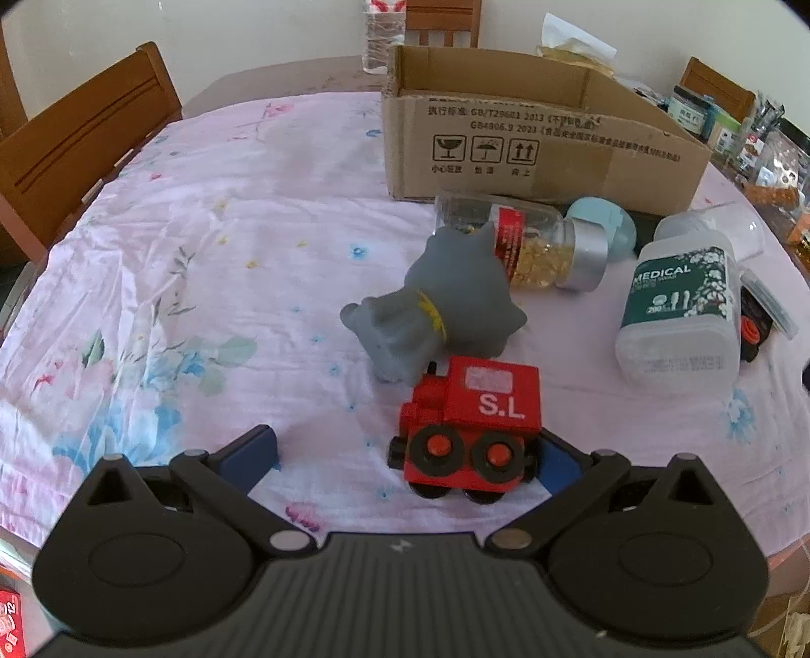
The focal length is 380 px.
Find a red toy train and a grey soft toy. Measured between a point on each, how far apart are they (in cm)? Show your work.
Red toy train: at (468, 425), depth ≈ 12.4 cm
Grey soft toy: at (454, 304), depth ≈ 14.2 cm
Difference across the image ≈ 4.2 cm
Depth difference = 14.2 - 12.4 = 1.8 cm
Total distance = sqrt(difference across the image^2 + depth difference^2) = sqrt(4.2^2 + 1.8^2) = 4.6 cm
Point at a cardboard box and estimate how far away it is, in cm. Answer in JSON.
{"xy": [471, 119], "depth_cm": 19.2}
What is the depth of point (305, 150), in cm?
29.2
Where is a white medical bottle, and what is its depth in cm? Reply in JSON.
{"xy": [679, 334], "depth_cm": 12.8}
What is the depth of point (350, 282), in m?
0.20
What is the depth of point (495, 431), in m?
0.12
